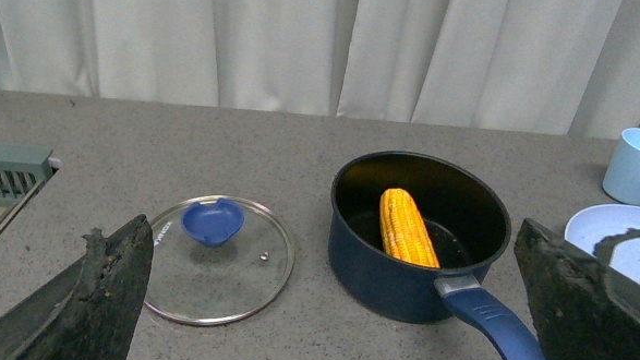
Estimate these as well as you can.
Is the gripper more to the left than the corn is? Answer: Yes.
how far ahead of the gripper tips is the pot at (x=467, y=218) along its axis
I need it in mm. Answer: 294
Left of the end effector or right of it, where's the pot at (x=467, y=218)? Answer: right
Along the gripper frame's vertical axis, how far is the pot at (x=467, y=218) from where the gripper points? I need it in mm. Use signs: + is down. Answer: 233
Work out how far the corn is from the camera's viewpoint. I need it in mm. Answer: 426
